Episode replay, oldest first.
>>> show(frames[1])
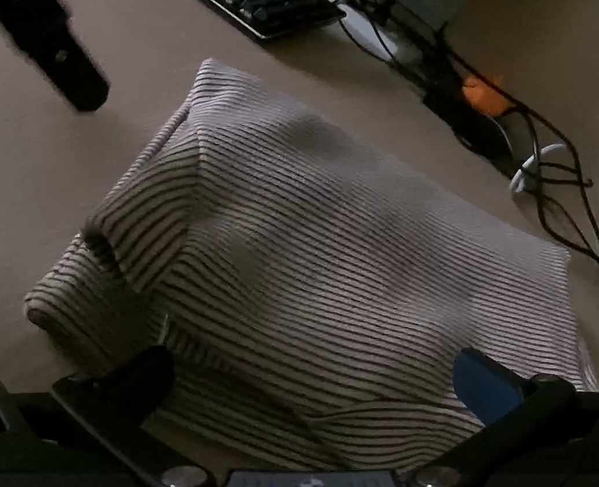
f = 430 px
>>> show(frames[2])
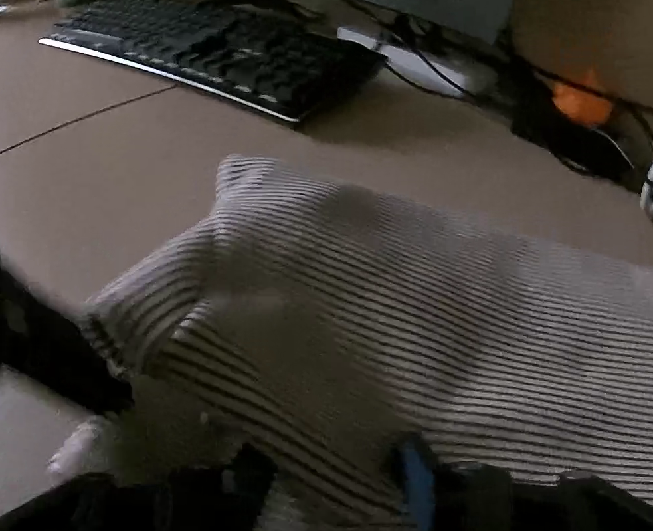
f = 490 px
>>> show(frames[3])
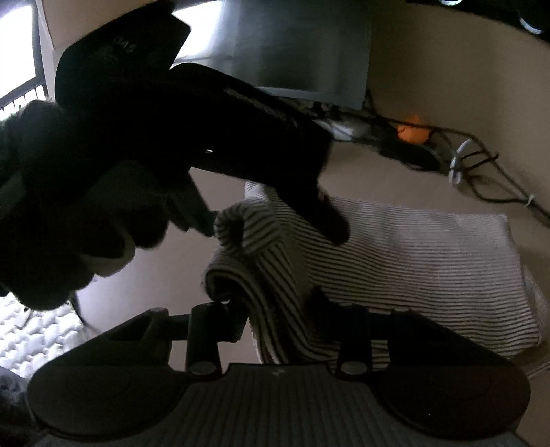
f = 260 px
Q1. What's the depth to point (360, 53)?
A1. 290 mm

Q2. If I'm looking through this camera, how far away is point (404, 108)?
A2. 396 mm

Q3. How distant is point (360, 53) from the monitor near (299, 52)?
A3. 117 mm

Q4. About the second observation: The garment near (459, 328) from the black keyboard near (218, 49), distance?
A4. 376 mm

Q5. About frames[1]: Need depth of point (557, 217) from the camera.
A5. 437 mm

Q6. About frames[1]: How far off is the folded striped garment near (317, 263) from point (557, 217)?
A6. 390 mm

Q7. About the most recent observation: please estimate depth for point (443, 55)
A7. 282 mm

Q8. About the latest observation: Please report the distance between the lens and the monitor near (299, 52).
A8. 357 mm

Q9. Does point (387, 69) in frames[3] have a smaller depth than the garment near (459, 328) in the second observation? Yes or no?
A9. no

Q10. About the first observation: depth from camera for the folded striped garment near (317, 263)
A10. 181 mm

